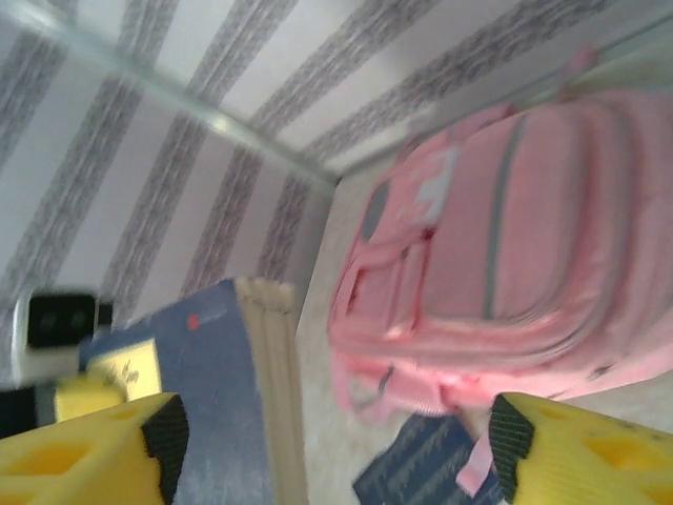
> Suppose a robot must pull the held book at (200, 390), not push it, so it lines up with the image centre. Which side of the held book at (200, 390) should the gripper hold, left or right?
right
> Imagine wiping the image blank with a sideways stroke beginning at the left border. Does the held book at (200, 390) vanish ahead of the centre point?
yes
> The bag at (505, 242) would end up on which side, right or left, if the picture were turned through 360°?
right
